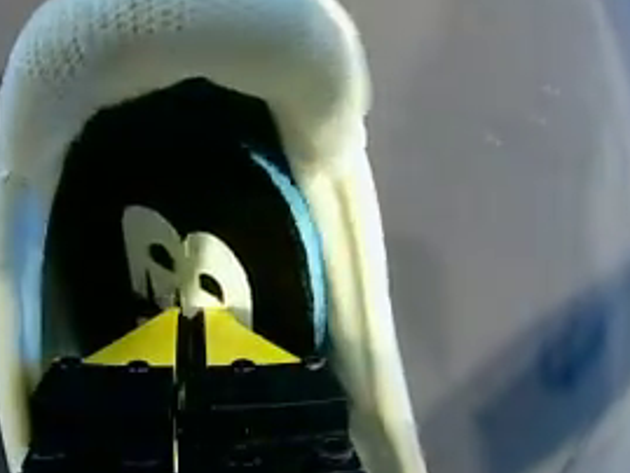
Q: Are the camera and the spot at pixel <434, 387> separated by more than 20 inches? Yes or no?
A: no
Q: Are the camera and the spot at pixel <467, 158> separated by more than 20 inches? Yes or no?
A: no
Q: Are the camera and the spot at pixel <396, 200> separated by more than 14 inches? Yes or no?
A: no
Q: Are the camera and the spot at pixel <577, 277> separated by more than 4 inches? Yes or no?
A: yes
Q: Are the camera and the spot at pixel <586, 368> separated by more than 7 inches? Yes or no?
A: yes
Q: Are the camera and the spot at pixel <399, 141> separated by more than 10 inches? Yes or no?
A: no
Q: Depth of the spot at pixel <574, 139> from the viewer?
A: ~9.4 inches
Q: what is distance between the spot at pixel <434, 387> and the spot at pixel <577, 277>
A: ~4.1 inches
